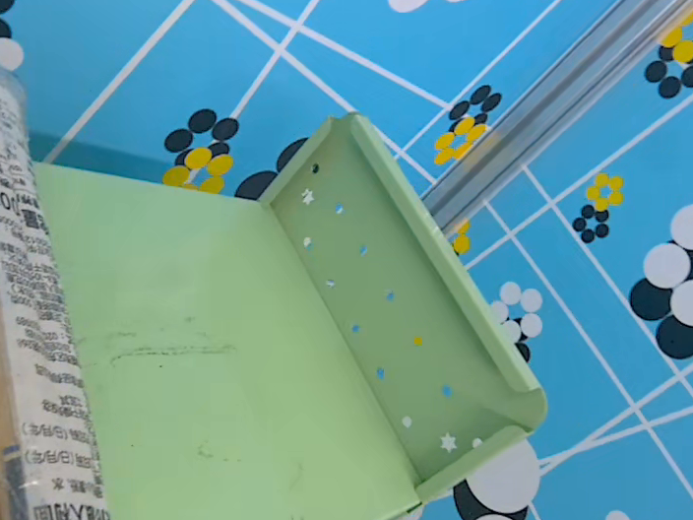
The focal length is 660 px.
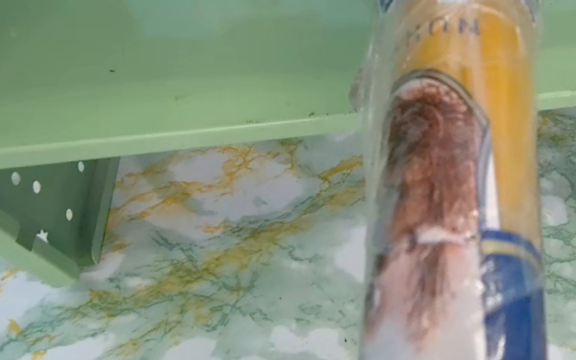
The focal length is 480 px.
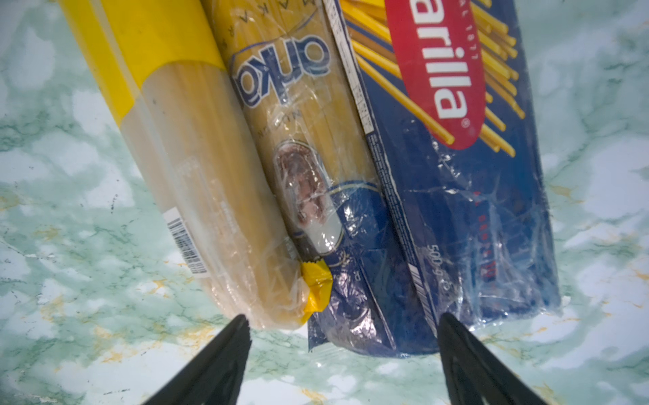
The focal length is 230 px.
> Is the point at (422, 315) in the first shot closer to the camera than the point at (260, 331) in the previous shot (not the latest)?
No
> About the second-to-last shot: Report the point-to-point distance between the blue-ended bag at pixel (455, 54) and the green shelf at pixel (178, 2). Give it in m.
0.188
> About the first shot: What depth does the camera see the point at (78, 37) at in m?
0.362
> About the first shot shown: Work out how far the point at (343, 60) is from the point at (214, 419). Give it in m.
0.284
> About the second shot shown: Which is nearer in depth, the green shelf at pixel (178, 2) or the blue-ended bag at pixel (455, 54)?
blue-ended bag
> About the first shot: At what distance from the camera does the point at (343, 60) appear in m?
0.476
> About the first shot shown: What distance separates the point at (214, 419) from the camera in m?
0.276
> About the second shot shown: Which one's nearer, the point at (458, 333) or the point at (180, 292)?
point at (458, 333)
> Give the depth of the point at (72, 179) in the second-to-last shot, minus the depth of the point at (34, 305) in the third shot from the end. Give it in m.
0.111
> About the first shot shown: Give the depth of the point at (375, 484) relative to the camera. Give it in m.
0.325
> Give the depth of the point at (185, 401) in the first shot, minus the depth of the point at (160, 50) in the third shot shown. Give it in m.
0.184
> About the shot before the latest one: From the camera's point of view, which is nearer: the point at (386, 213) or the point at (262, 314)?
point at (386, 213)
